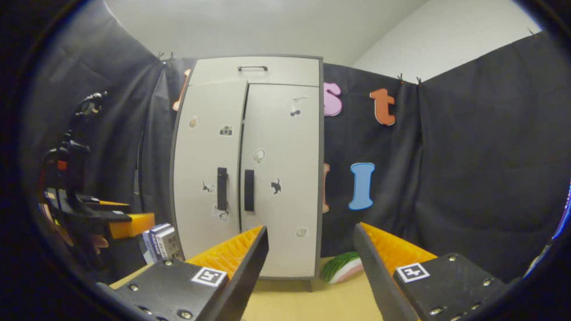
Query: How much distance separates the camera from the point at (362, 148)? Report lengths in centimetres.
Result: 101.2
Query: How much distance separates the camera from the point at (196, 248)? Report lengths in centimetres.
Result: 54.7
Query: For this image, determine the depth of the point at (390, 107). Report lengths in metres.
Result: 1.039
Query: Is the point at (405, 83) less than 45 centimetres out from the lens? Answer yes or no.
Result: no
